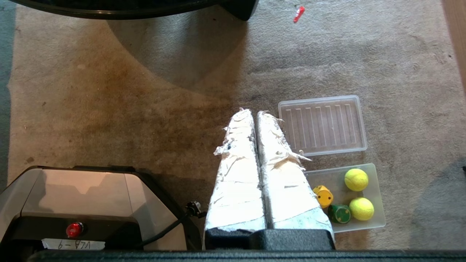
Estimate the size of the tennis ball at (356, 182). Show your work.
Actual span ≈ 6.5 cm
Edge pixels: (356, 169), (356, 191)
Span in the image = 191 − 169 = 22 px
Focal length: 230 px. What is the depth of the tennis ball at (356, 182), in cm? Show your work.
Distance from the camera = focal length × actual span / span in the image = 230 × 6.5 / 22 = 68.0 cm
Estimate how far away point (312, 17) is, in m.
0.806
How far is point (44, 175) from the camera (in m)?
0.491
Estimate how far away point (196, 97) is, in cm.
76.3
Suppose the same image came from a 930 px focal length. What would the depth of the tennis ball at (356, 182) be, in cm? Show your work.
Distance from the camera = focal length × actual span / span in the image = 930 × 6.5 / 22 = 274.8 cm
